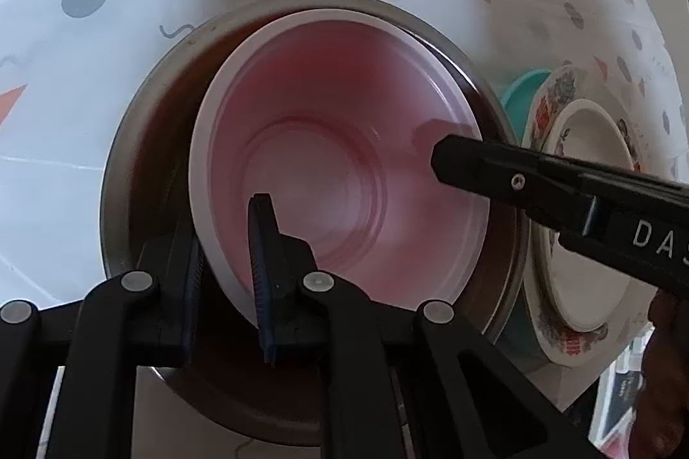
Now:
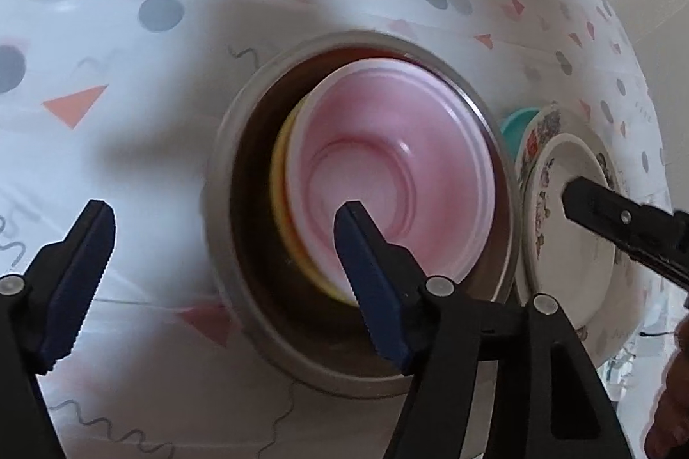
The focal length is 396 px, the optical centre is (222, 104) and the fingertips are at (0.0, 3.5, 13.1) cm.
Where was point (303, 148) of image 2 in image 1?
[217, 135]
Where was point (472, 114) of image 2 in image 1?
[455, 75]
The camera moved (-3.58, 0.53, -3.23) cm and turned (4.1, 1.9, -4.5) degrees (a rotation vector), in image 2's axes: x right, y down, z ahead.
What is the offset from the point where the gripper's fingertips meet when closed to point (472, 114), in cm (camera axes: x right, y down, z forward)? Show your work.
Match in image 1: (455, 75)
Lens distortion: too large to triangulate
Estimated depth ≈ 17.5 cm
Right of the camera ≈ 12.9 cm
Down from the camera ≈ 0.5 cm
Offset = (right, down, depth) − fingertips = (12.9, 0.5, 17.5) − (0.0, 3.5, 13.1) = (12.9, -3.0, 4.4) cm
Is that point where the fingertips would close? no
